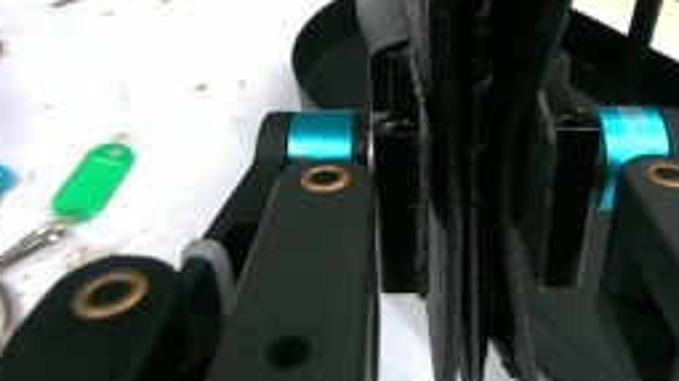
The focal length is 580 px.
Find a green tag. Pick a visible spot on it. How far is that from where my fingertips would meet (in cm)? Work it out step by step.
Where the fingertips would meet: at (463, 155), depth: about 11.2 cm
Green tag: at (91, 185), depth: about 26.6 cm
Forward = object depth - fingertip depth = 26.6 - 11.2 = 15.4 cm
Right of the fingertips: about -15.9 cm
Down from the fingertips: about 2.3 cm
Straight-line distance = sqrt(forward^2 + right^2 + down^2) = sqrt(15.4^2 + (-15.9)^2 + 2.3^2) = 22.3 cm
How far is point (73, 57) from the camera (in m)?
0.355
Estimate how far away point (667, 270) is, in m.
0.063
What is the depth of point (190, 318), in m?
0.061
